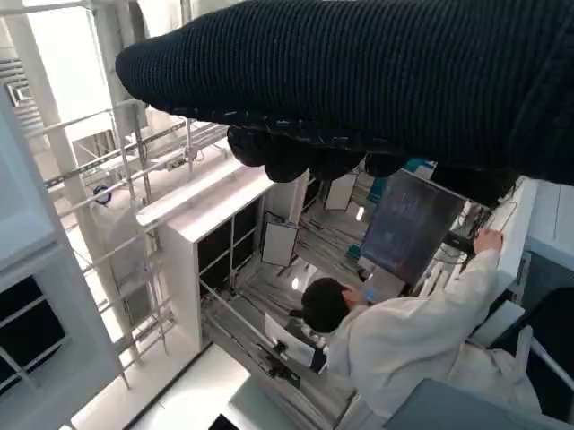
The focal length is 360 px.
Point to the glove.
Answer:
(377,81)

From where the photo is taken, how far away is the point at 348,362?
0.988 meters
